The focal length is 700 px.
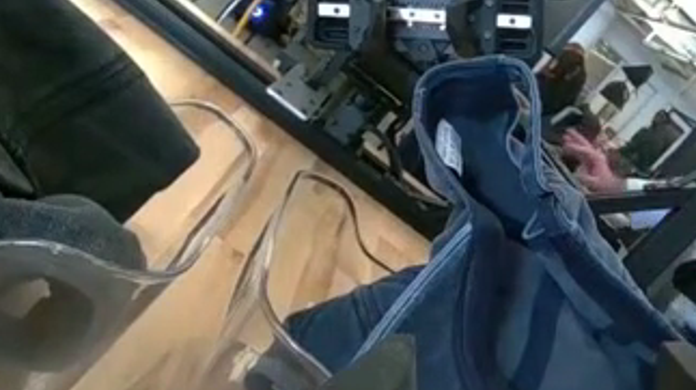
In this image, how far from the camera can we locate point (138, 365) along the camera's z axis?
13.50 inches

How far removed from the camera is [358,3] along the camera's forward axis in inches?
22.60

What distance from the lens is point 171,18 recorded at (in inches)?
26.40

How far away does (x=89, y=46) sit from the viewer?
299mm

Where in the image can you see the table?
(166, 326)

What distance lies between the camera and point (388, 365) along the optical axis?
9.2cm

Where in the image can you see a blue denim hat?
(520,285)

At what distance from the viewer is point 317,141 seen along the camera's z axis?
71.2 cm

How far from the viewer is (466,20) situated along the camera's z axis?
1.804 feet

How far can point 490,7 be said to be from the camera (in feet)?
1.758
